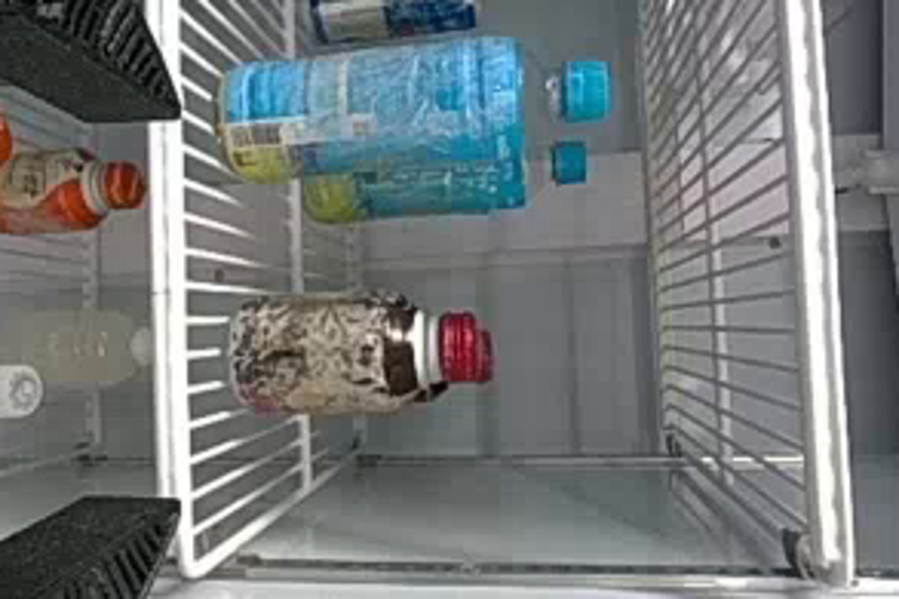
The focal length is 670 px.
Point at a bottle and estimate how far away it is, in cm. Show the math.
Location: (335, 354)
Endpoints: (360, 296), (360, 413)
Size in pixels = 413 − 296 = 117 px
Physical size ≈ 6.1 cm
Distance from the camera = focal length × physical size / size in pixels = 670 × 6.1 / 117 = 34.9 cm
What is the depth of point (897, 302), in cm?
56.6
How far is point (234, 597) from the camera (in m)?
0.31
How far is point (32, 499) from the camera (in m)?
0.51
